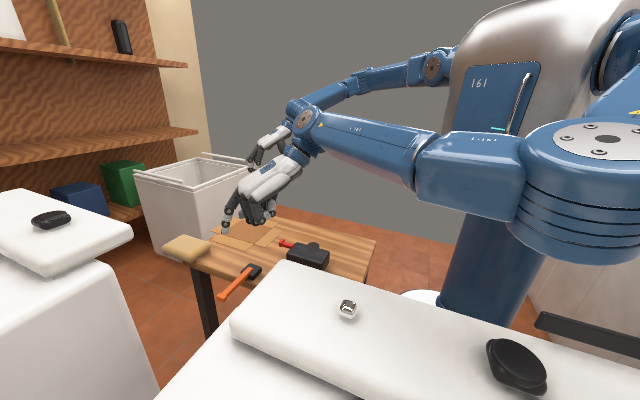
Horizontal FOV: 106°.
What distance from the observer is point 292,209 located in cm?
273.0

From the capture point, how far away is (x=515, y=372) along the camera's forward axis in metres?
0.300

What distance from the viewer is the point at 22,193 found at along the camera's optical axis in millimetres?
761

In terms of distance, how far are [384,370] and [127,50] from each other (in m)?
2.405

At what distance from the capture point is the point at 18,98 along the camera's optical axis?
4.411ft

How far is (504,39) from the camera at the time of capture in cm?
57.0

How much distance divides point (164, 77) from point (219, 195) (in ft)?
4.354

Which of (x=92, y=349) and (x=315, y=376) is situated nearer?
(x=315, y=376)

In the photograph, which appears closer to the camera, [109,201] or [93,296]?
[93,296]

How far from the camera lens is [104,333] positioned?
1.875ft

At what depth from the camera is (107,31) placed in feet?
5.405

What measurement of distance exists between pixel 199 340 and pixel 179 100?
6.879 ft

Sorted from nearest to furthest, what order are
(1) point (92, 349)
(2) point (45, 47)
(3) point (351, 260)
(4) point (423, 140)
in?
(4) point (423, 140) → (1) point (92, 349) → (3) point (351, 260) → (2) point (45, 47)

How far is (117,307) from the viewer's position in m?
0.588

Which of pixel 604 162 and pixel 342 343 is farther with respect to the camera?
pixel 342 343

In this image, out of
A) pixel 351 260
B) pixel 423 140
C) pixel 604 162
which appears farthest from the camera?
pixel 351 260

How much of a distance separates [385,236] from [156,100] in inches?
92.31

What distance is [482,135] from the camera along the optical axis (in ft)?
0.934

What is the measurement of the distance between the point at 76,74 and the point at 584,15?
237.3cm

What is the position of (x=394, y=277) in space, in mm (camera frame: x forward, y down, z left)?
(1792, 576, -553)

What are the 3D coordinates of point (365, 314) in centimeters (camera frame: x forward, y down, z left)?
(40.4, 19.2, -7.6)

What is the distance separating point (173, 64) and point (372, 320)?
84.38 inches

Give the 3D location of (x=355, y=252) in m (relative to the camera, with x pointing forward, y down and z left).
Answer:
(0.891, 0.194, -0.131)
